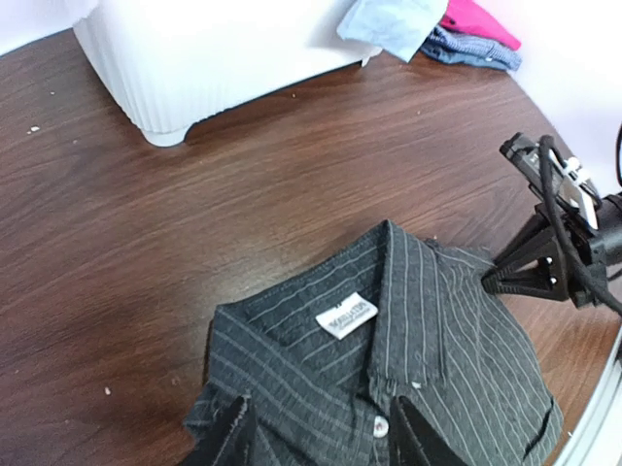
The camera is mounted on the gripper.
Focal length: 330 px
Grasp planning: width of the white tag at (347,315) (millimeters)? Looks like 18 millimeters.
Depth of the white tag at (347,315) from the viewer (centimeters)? 19.7 centimeters from the camera.
